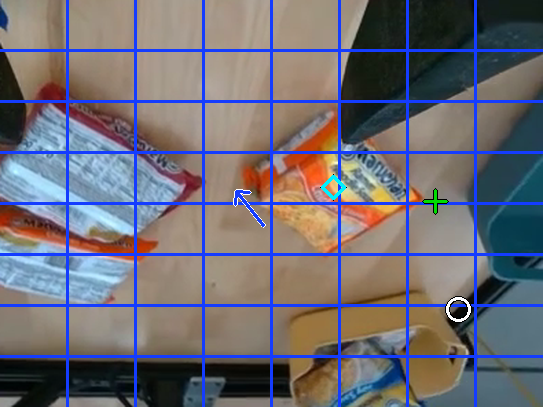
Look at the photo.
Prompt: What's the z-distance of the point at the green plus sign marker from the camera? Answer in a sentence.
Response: It's 0.451 meters away.

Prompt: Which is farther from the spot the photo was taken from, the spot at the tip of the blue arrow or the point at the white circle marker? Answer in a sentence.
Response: My answer is the point at the white circle marker.

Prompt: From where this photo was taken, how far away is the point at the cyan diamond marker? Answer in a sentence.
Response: I'd say 0.365 meters.

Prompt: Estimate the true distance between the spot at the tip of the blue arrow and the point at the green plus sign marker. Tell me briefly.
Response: roughly 0.196 meters

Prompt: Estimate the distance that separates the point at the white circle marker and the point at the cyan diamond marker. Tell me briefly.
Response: roughly 0.344 meters

